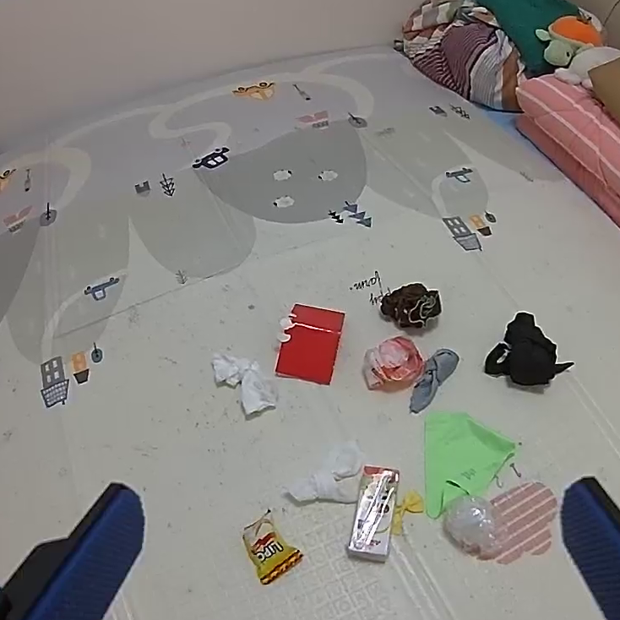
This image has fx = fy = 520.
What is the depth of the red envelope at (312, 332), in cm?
87.1
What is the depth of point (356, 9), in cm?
146.9
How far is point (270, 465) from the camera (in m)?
0.732
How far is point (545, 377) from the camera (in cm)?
78.6
